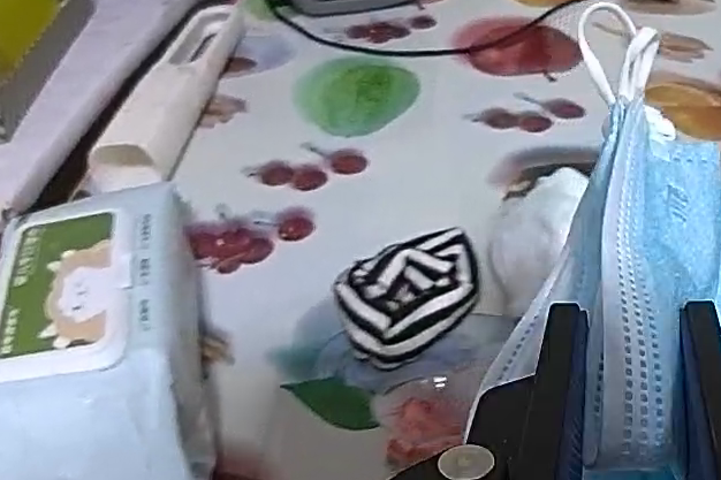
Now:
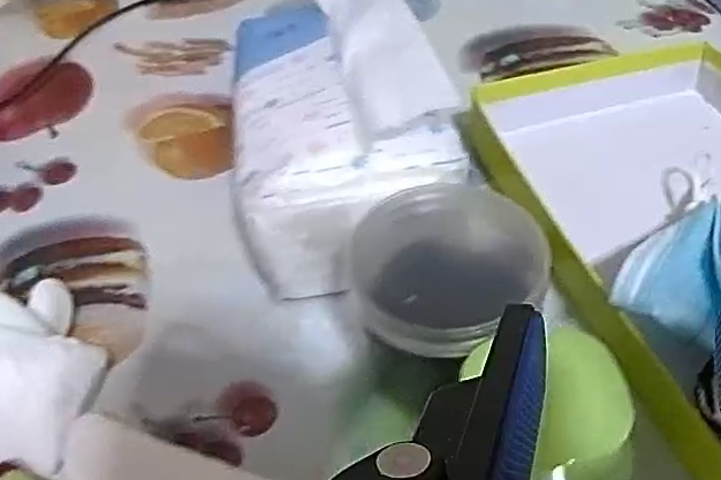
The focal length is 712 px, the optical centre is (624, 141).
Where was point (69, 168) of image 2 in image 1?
[576, 108]
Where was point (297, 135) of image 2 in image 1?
out of view
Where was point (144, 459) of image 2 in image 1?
out of view
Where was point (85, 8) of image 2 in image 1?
out of view
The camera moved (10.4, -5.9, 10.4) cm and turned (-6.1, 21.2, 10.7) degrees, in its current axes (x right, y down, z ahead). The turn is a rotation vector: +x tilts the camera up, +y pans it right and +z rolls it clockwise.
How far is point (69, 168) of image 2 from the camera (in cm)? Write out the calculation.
Same point in image 1: (576, 108)
Lens distortion: too large to triangulate
Depth ~ 29.7 cm
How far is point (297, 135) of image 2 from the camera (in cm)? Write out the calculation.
Same point in image 1: out of view, so can't triangulate
Depth ~ 25.2 cm
